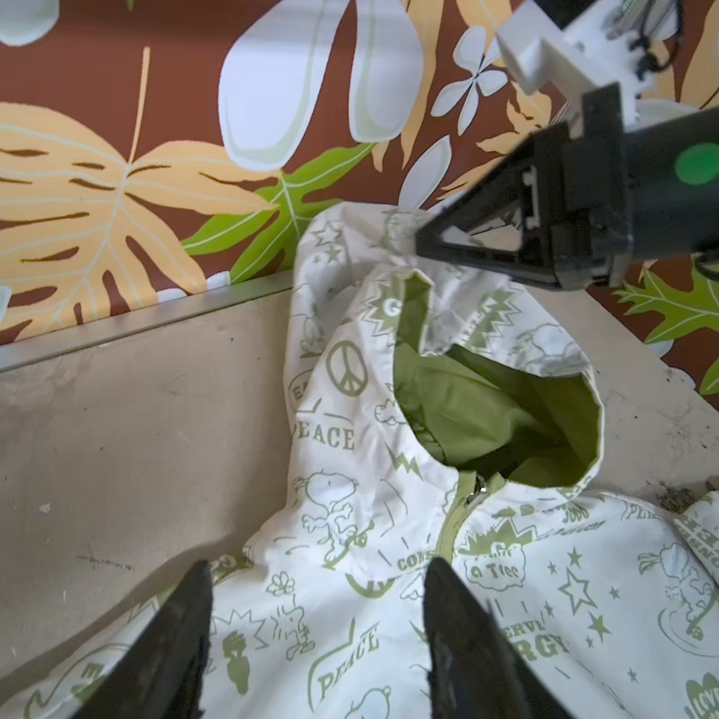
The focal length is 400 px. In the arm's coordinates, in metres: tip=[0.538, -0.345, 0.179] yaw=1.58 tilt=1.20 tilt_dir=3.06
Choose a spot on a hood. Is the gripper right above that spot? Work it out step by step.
Hood: at (374, 349)
Spot straight below the gripper: (253, 660)
Error right in the picture ≈ 0.045 m
Error up in the picture ≈ 0.129 m
Picture right, in the arm's axes = (cos(yaw), sin(yaw)) = (cos(1.58), sin(1.58)) = (-0.009, 1.000)
Picture up, in the arm's axes = (-sin(yaw), cos(yaw)) = (-1.000, -0.009)
Move = error right × picture right + error up × picture up = 0.045 × (-0.009, 1.000) + 0.129 × (-1.000, -0.009) = (-0.129, 0.044) m
Target = tip + move = (0.538, -0.345) + (-0.129, 0.044) = (0.409, -0.301) m
Distance to move = √((-0.129)² + 0.044²) = 0.136 m
Lined up (within 0.02 m)? 0.136 ≥ 0.02, so no
